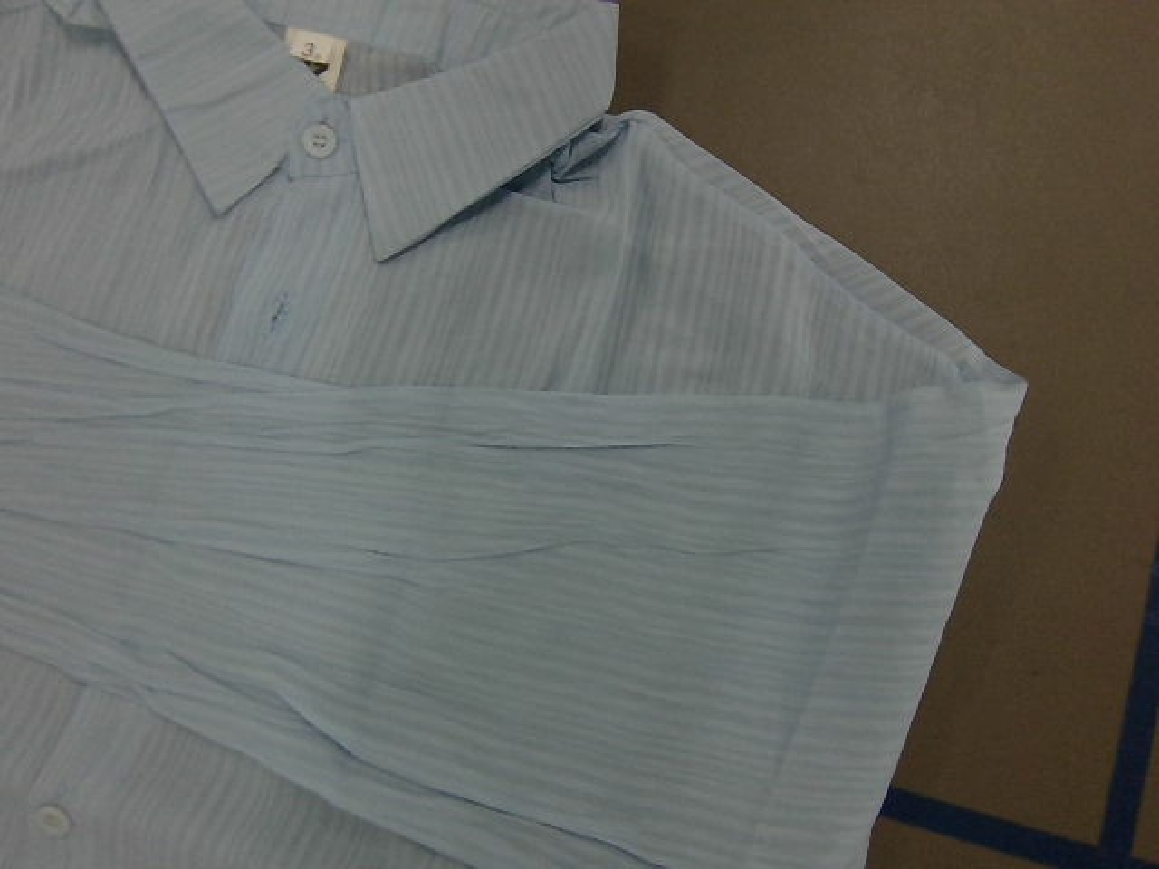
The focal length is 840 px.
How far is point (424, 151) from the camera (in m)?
0.309
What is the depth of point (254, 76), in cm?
32.0
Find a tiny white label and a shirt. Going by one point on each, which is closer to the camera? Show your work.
Tiny white label: at (319, 49), depth: about 32.1 cm
Shirt: at (493, 498), depth: about 28.9 cm
Comparison: 28.9 < 32.1
Closer to the camera: shirt
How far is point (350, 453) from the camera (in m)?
0.295
